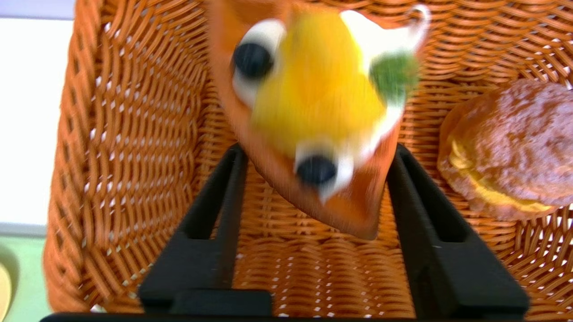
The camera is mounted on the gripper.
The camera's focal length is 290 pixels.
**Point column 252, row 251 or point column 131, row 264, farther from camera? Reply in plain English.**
Of point column 252, row 251 and point column 131, row 264, the one sitting further away is point column 252, row 251.

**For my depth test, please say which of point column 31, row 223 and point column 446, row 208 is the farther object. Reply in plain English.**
Comparing point column 31, row 223 with point column 446, row 208, the object at greater depth is point column 31, row 223.

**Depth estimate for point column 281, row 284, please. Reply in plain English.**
Point column 281, row 284 sits 15.6 cm from the camera.

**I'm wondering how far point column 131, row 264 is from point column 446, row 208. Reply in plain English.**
Point column 446, row 208 and point column 131, row 264 sit about 14.4 cm from each other.

